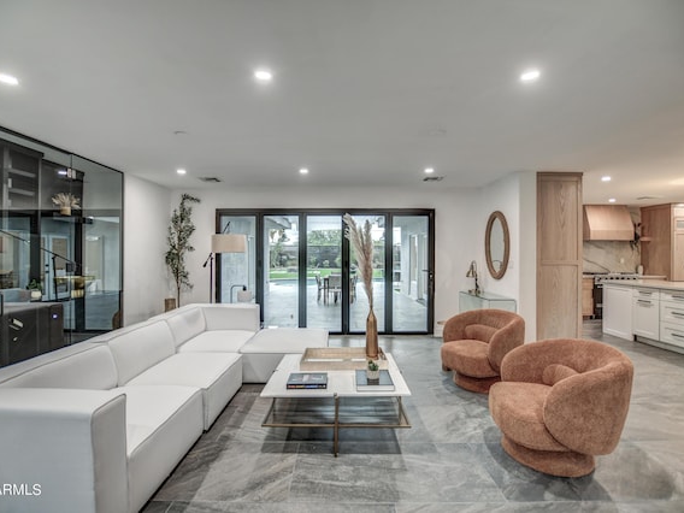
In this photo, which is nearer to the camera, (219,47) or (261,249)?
(219,47)

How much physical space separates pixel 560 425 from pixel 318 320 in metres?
4.42

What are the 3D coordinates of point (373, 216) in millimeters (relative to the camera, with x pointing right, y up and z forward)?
(561, 709, 6049)

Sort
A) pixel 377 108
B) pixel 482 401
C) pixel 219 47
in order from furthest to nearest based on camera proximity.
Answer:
pixel 482 401, pixel 377 108, pixel 219 47

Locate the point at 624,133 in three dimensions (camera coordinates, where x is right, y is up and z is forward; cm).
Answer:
(267, 117, 326)

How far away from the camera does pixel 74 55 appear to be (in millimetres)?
2026

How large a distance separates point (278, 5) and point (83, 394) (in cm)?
208

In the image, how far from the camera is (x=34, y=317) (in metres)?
3.54

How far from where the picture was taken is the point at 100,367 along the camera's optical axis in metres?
2.45

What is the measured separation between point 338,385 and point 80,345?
1.93 meters

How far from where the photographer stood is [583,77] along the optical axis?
7.39 feet

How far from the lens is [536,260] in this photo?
4736mm

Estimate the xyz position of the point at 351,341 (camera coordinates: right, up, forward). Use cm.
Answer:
(14, -135, 549)

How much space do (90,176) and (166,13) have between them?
11.8 ft

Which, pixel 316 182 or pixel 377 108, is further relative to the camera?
pixel 316 182

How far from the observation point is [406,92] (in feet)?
8.09

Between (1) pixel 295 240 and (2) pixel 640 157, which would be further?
(1) pixel 295 240

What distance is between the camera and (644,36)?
1840 mm

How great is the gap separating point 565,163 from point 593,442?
11.5 feet

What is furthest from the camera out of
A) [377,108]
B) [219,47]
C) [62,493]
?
[377,108]

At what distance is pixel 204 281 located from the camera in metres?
6.05

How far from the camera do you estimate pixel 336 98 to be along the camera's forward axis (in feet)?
8.40

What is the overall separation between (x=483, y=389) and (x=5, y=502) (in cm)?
356
